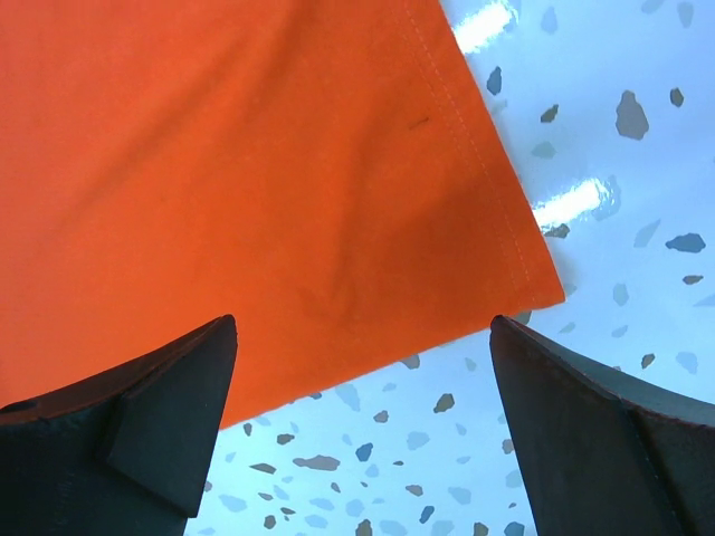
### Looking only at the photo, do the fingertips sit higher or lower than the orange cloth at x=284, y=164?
In the photo, the fingertips appear lower than the orange cloth at x=284, y=164.

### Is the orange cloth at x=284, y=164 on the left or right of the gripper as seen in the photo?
Left, no doubt.

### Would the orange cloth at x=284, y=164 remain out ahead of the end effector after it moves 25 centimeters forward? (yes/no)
no

